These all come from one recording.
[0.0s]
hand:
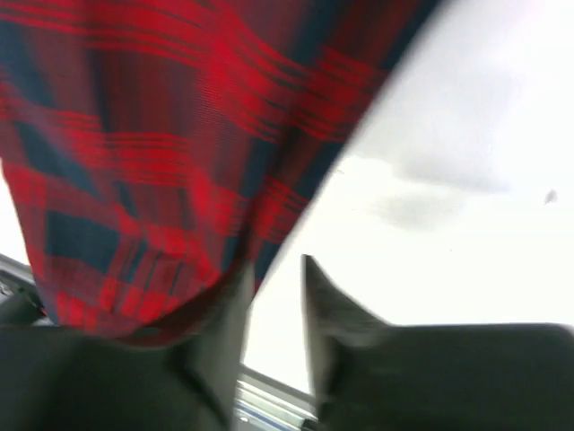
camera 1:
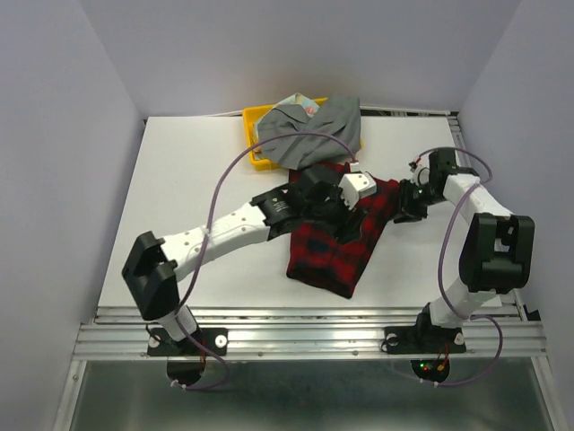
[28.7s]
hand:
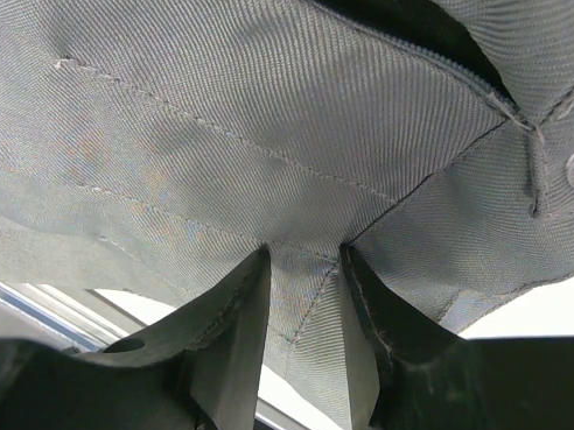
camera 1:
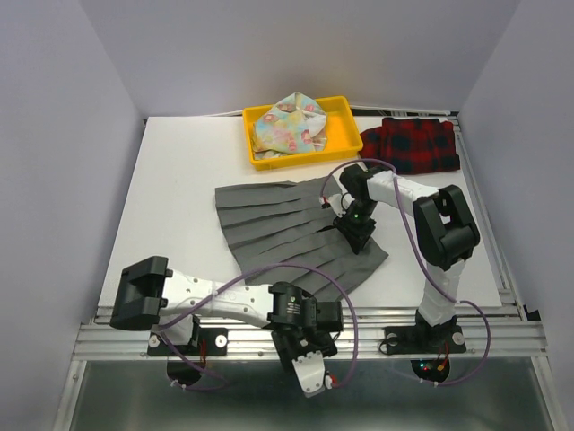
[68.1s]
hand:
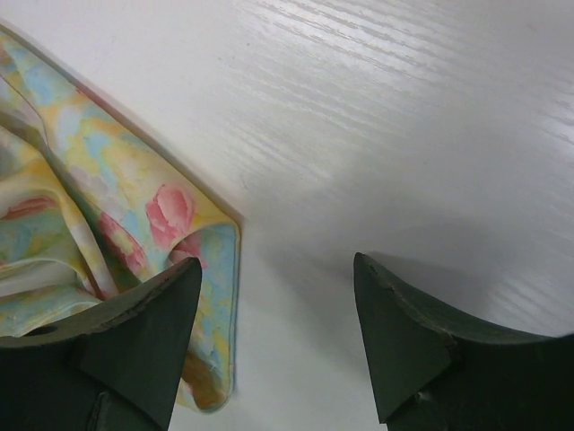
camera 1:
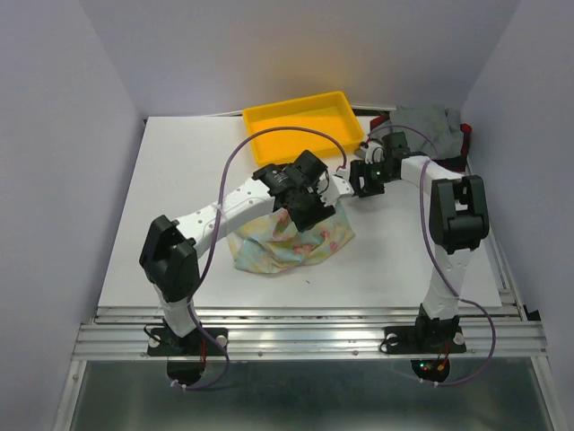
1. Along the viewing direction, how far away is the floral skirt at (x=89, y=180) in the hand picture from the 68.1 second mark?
20.9 cm
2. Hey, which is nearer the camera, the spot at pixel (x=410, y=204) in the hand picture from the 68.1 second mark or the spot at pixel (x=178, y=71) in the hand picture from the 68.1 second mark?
the spot at pixel (x=410, y=204) in the hand picture from the 68.1 second mark
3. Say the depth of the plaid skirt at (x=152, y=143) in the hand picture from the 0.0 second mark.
19.9 cm
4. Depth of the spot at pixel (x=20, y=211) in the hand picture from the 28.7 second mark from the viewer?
18.1 cm
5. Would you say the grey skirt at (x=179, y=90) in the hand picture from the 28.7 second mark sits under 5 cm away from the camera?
no
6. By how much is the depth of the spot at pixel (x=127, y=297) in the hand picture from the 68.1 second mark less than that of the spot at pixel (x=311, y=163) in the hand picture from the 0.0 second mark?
8.0 cm
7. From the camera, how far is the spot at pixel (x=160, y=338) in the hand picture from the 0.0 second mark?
6.7 cm
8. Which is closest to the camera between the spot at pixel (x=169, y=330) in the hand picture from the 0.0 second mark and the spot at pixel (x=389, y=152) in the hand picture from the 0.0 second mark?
the spot at pixel (x=169, y=330) in the hand picture from the 0.0 second mark
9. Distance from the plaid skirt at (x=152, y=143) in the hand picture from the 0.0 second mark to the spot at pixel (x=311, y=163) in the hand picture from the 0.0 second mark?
9.2 cm
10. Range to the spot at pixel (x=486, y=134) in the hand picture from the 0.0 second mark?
14.4 cm
